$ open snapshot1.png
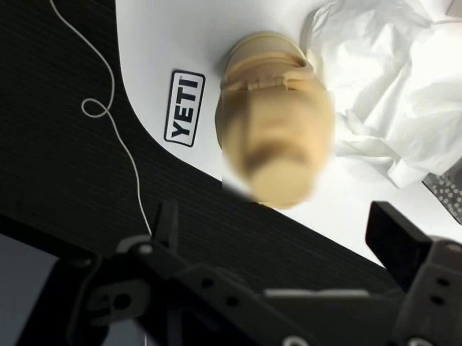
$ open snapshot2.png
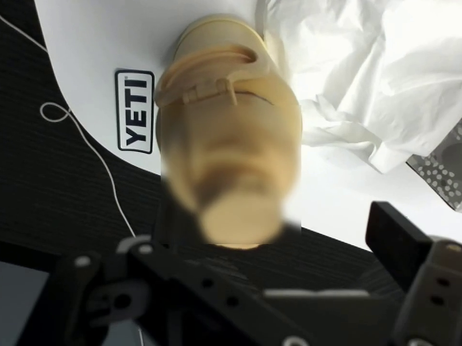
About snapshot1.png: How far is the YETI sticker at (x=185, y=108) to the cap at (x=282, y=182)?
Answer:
27.9 cm
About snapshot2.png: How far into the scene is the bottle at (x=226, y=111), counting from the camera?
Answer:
16.8 cm
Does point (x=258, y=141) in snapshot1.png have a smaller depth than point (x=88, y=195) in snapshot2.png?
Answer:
yes
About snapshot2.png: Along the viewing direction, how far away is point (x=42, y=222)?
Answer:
133.9 cm
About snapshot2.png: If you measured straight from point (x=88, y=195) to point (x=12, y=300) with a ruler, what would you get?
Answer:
46.3 cm
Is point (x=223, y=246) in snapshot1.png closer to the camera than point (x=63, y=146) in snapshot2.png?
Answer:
no
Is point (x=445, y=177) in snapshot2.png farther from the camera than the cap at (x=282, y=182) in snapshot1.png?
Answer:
yes
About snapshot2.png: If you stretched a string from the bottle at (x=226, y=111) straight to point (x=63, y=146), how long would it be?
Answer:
115.3 cm
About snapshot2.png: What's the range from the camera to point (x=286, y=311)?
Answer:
9.0 cm
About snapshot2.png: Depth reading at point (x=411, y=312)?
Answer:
8.2 cm
